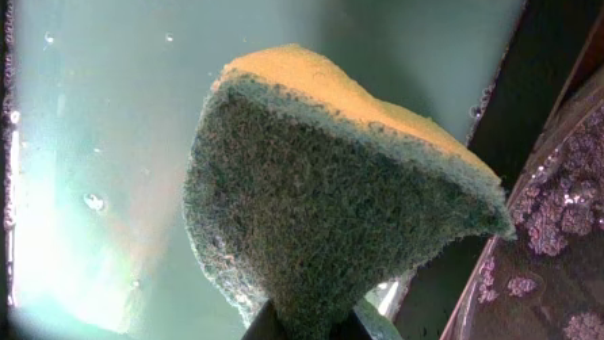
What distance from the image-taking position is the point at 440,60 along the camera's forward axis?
146 mm

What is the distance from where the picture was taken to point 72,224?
0.20 meters

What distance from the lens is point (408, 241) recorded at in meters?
0.09

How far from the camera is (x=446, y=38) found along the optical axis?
0.470ft

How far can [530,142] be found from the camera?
0.13 m

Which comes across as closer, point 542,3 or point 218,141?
point 218,141

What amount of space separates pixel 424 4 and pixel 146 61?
0.332 feet

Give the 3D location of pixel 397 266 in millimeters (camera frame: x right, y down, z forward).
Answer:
(19, 19, 87)

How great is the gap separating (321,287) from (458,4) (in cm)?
10.4

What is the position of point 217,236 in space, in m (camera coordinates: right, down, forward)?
(-0.019, 0.015, 0.099)

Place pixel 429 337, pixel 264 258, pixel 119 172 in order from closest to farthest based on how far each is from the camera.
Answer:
pixel 264 258, pixel 429 337, pixel 119 172

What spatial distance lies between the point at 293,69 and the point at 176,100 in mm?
87

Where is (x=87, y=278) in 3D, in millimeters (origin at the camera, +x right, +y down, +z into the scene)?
(-101, 51, 207)

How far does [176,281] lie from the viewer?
199 millimetres

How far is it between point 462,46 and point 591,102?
0.04m

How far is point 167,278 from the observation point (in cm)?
19.9

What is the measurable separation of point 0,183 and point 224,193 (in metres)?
0.15

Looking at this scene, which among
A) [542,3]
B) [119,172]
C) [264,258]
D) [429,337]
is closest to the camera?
[264,258]

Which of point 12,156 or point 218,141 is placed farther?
point 12,156

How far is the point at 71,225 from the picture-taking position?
0.20 m

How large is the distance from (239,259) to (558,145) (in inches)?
4.58

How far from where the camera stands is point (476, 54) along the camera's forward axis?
0.471 feet

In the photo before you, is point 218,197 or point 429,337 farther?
point 429,337
